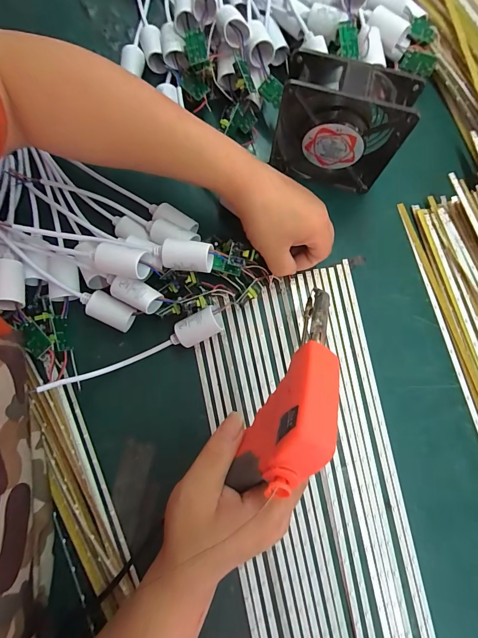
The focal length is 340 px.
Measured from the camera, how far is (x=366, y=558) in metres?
0.32

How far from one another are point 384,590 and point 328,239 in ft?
1.09

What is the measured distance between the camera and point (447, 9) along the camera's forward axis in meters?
0.41

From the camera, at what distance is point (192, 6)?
1.209 feet

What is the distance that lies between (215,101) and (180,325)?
290 mm

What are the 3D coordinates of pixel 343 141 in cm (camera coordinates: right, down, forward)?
(10.2, -17.3, 33.0)

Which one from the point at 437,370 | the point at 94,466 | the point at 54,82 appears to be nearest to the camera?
the point at 54,82

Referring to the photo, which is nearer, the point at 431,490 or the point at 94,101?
the point at 94,101

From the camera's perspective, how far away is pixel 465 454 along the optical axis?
0.34m

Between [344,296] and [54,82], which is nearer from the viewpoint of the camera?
[54,82]

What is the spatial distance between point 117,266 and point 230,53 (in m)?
0.28

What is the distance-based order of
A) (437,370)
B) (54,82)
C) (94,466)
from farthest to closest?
(437,370) → (94,466) → (54,82)

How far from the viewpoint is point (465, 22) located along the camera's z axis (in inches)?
16.05

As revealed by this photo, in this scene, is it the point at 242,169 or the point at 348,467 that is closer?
the point at 242,169

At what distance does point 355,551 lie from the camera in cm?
31.6

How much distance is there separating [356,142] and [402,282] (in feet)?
0.51

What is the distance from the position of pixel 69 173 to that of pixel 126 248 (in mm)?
150

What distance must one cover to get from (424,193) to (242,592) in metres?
0.46

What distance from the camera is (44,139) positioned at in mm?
311

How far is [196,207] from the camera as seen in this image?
0.40m

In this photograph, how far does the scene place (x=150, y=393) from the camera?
34.6cm

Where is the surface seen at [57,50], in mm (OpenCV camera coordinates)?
(-146, -215, 271)

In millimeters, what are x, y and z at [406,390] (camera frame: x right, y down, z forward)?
(176, 75, 354)
